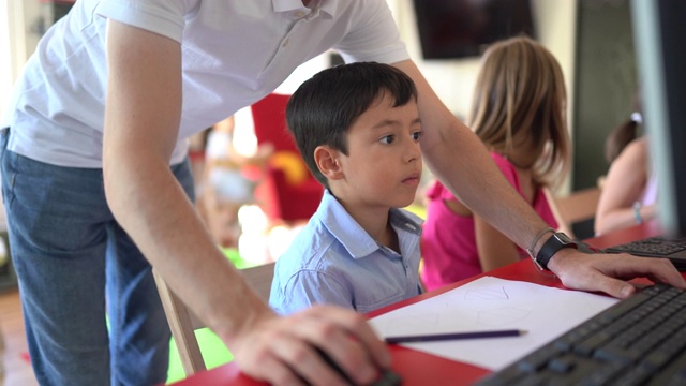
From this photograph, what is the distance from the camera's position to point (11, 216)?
1.12 metres

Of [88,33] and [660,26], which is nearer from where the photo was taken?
[660,26]

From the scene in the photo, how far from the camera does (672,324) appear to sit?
2.12ft

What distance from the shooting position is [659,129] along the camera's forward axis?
48cm

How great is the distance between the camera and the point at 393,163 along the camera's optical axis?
100 centimetres

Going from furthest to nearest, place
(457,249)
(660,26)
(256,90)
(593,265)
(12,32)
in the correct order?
1. (12,32)
2. (457,249)
3. (256,90)
4. (593,265)
5. (660,26)

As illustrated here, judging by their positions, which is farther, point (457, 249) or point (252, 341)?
point (457, 249)

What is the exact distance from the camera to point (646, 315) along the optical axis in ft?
2.21

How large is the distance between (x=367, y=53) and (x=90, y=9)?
47 cm

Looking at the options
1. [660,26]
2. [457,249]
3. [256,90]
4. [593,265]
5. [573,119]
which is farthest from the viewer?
[573,119]

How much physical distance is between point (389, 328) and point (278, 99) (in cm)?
331

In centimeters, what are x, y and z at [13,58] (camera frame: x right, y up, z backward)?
(-171, 70, -342)

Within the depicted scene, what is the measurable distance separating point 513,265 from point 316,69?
3.73 meters

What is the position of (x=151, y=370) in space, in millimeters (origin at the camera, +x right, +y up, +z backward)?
(-365, -338, -1257)

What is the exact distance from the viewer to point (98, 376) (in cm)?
117

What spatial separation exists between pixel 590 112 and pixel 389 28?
10.8 ft

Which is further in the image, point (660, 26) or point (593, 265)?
point (593, 265)

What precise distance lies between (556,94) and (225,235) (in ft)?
9.31

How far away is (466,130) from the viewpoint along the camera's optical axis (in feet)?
3.75

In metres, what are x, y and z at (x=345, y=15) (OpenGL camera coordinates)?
(0.00, 0.29, -1.08)

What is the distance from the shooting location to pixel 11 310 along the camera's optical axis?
3148mm

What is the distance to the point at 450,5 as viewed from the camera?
171 inches

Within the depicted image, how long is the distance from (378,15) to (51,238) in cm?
67
